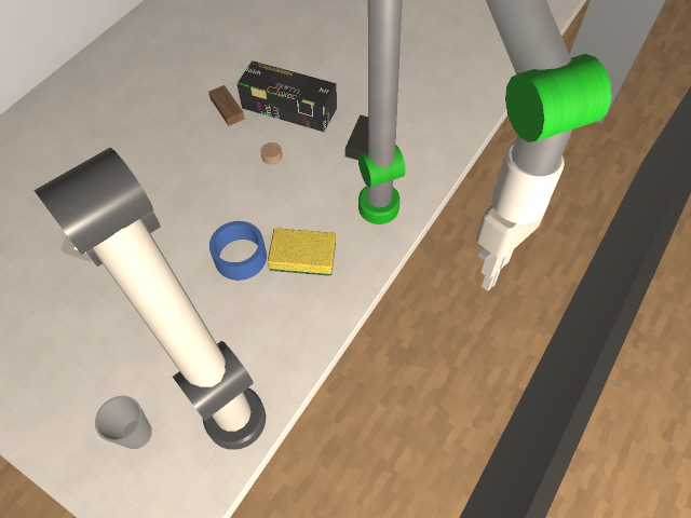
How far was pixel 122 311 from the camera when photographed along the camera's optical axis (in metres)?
1.03

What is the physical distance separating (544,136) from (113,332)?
2.567ft

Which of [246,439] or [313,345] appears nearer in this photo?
[246,439]

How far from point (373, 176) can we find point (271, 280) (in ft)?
0.83

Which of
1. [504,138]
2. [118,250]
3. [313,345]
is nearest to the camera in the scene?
[118,250]

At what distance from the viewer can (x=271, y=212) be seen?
3.713 feet

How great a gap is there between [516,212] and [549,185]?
0.04m

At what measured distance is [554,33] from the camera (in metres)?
0.49

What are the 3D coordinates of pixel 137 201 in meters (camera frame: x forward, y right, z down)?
(0.545, -0.187, -0.052)

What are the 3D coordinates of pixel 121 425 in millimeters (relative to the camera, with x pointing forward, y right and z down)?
(915, -338, 252)

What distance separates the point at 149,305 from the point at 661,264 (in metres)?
1.77

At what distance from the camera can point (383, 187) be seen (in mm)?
1042

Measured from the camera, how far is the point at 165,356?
0.99m

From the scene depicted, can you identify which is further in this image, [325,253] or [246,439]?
[325,253]

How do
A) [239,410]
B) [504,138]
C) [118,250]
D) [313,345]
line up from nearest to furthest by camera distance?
[118,250], [239,410], [313,345], [504,138]

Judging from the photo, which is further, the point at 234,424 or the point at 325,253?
the point at 325,253

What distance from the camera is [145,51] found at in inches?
53.39

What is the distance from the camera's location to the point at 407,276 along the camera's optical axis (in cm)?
190.6

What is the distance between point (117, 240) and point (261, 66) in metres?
0.77

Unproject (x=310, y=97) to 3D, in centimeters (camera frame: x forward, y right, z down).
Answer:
(118.3, -6.8, -31.5)

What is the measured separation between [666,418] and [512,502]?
41.65 inches

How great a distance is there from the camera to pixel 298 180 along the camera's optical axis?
1168 millimetres

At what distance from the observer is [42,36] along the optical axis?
4.132 feet
